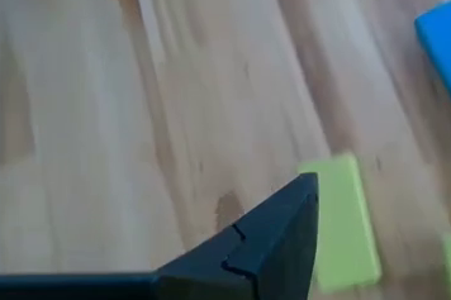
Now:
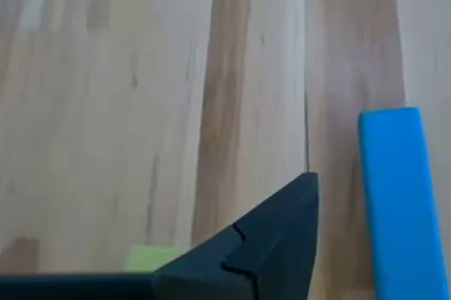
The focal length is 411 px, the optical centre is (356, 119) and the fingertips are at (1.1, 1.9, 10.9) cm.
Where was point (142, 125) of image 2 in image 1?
[264, 94]
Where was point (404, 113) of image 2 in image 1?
[449, 8]
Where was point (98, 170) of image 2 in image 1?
[250, 135]
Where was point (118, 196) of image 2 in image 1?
[271, 148]
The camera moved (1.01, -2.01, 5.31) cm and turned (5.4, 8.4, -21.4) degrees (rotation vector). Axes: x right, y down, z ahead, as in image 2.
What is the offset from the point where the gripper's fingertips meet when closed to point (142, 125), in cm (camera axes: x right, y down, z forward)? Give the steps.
In image 1: (264, 94)
Lens distortion: small
With the camera's turn undone = (264, 94) rotated by (-5.4, -8.4, 21.4) degrees = (209, 87)
Parallax in x = 209 - 142 = 67 px
Pixels from centre = 209 - 356 = -147 px
Depth = (focal length · move right - pixels from centre · move ahead) / parallax = (411 · 1.01 - (-147) · 5.31) / 67 = (415.11 - (-780.57)) / 67 = 1195.68 / 67 = 17.8 cm
Right of the camera = (x - centre x) · depth / focal length = (142 - 356) · 17.8 / 411 = -9.3 cm
Down from the camera = (y - centre y) · depth / focal length = (125 - 119) · 17.8 / 411 = 0.3 cm
From the fingertips = (right, down, depth) - fingertips = (-9.3, 0.3, 17.8) - (1.1, 1.9, 10.9) = (-10.4, -1.6, 6.9) cm
If I closed now, would that point be between the fingertips? no
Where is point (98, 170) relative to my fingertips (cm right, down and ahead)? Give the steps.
In image 1: (250, 135)
Lens distortion: small
With the camera's turn undone = (250, 135) rotated by (-5.4, -8.4, 21.4) degrees = (178, 121)
Parallax in x = 178 - 98 = 80 px
Pixels from centre = 178 - 356 = -178 px
Depth = (focal length · move right - pixels from centre · move ahead) / parallax = (411 · 1.01 - (-178) · 5.31) / 80 = (415.11 - (-945.18)) / 80 = 1360.29 / 80 = 17.0 cm
Right of the camera = (x - centre x) · depth / focal length = (98 - 356) · 17.0 / 411 = -10.7 cm
Down from the camera = (y - centre y) · depth / focal length = (170 - 119) · 17.0 / 411 = 2.1 cm
From the fingertips = (right, down, depth) - fingertips = (-10.7, 2.1, 17.0) - (1.1, 1.9, 10.9) = (-11.8, 0.2, 6.1) cm
If I closed now, would that point be between the fingertips? no
